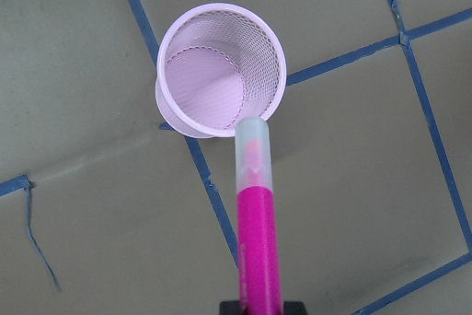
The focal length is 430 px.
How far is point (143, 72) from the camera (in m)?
0.376
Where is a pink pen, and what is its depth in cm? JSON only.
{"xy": [261, 304], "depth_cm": 14.9}
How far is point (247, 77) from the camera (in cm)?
37.7
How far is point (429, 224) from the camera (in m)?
0.448
